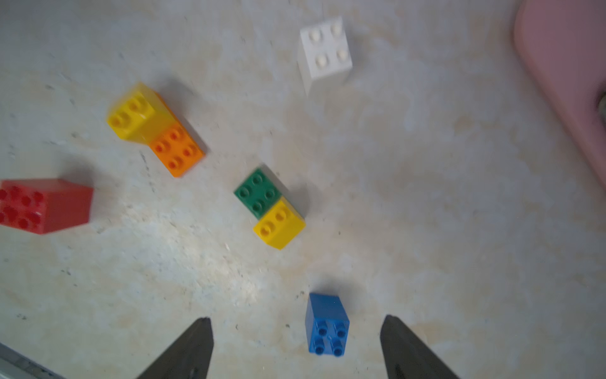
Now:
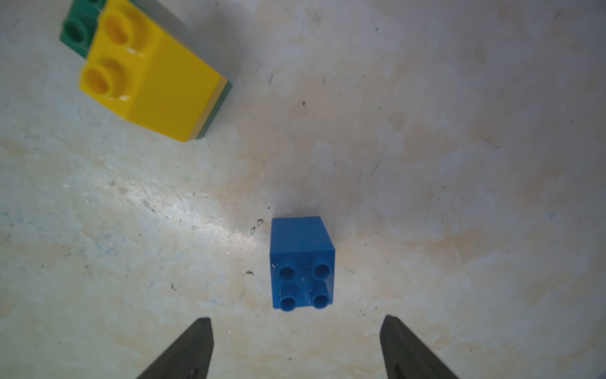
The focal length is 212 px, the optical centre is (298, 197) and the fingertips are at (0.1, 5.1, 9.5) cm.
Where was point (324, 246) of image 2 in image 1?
[344, 318]
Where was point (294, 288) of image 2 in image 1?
[323, 341]
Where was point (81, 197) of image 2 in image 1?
[205, 261]
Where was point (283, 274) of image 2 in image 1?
[320, 331]
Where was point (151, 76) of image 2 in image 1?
[282, 228]
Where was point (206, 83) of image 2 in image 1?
[299, 226]
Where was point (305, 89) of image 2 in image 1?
[341, 226]
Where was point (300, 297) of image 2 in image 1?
[327, 348]
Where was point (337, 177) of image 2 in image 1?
[352, 274]
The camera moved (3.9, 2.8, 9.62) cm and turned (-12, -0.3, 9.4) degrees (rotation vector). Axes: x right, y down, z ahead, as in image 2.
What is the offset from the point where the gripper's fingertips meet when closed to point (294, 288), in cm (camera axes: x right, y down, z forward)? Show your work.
In image 1: (323, 341)
Lens distortion: small
With the camera's turn undone = (323, 341) rotated by (12, 0.3, -9.4) degrees = (339, 278)
Parallax in x = 339 − 294 = 45 px
Pixels from centre = 339 − 298 = 41 px
Depth = (focal length × move right − pixels from centre × move ahead) / parallax = (212 × 3.9 − 41 × 9.62) / 45 = (826.8 − 394.42) / 45 = 432.38 / 45 = 9.6 cm
Right of the camera ≈ -0.2 cm
Down from the camera ≈ 3.8 cm
From the fingertips = (right, down, depth) − fingertips = (-0.2, 3.8, 9.6) − (0.1, 5.1, 9.5) = (-0.3, -1.3, 0.1) cm
Would closing now pinch that exact spot? maybe
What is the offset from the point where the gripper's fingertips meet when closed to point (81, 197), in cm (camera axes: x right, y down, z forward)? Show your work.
In image 1: (205, 261)
Lens distortion: small
With the camera's turn undone = (205, 261) rotated by (12, 0.3, -9.4) degrees = (218, 228)
Parallax in x = 218 − 81 = 137 px
Pixels from centre = 218 − 298 = -80 px
Depth = (focal length × move right − pixels from centre × move ahead) / parallax = (212 × 3.9 − (-80) × 9.62) / 137 = (826.8 − (-769.6)) / 137 = 1596.4 / 137 = 11.7 cm
Right of the camera = (x − centre x) × depth / focal length = (81 − 298) × 11.7 / 212 = -12.0 cm
Down from the camera = (y − centre y) × depth / focal length = (197 − 197) × 11.7 / 212 = 0.0 cm
From the fingertips = (right, down, depth) − fingertips = (-12.0, 0.0, 11.7) − (0.1, 5.1, 9.5) = (-12.1, -5.1, 2.2) cm
Would closing now pinch that exact spot? no
